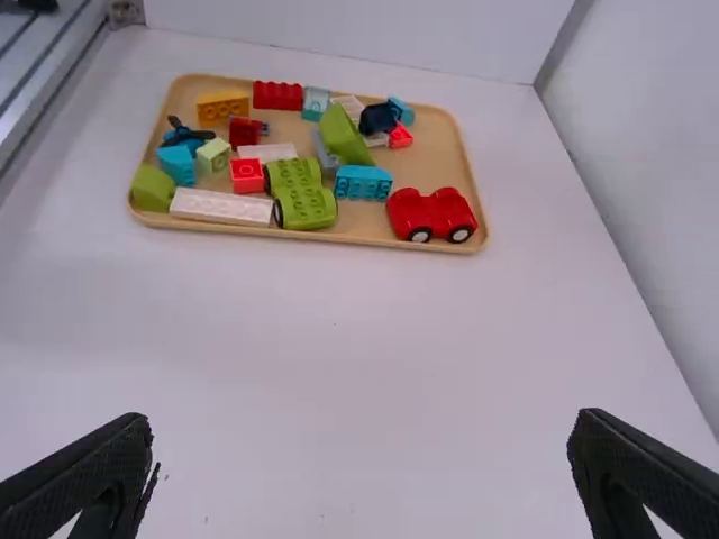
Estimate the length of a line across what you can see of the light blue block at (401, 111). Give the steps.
True span ≈ 4.3 cm
Opposite edges: (389, 101), (413, 121)
Span in pixels = sqrt((413 - 389)^2 + (121 - 101)^2) = 31 px
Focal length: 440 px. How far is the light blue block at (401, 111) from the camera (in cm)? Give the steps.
Depth = focal length * true span / span in pixels = 440 * 4.3 / 31 = 61.0 cm
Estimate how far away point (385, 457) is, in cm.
33.7
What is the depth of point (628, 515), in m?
0.08
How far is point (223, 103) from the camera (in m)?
0.52
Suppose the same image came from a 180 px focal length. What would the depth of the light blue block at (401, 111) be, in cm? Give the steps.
Depth = focal length * true span / span in pixels = 180 * 4.3 / 31 = 25.0 cm
